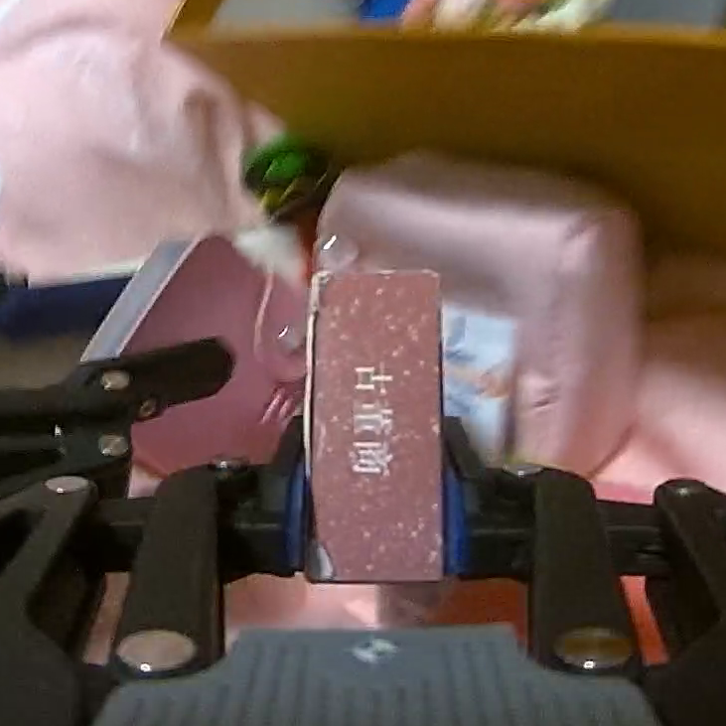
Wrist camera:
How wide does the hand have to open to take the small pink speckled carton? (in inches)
0.8

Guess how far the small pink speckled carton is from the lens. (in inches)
4.3

